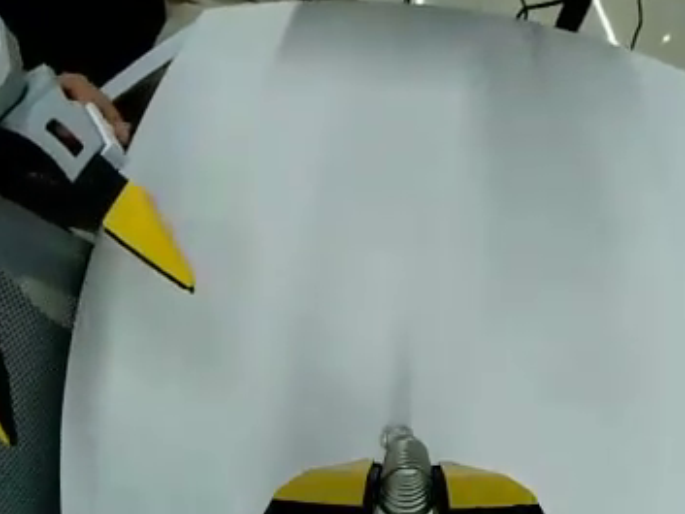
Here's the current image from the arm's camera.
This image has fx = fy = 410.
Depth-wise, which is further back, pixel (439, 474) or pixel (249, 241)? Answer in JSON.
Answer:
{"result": "pixel (249, 241)"}
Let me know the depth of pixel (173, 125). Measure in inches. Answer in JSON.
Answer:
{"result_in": 12.2}
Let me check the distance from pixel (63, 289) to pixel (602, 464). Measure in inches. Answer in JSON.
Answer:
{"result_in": 15.4}
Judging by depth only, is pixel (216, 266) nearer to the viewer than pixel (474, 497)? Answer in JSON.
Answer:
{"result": false}
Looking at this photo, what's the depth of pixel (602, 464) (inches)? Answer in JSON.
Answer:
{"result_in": 7.5}
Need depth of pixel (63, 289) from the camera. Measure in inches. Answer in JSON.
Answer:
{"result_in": 10.2}
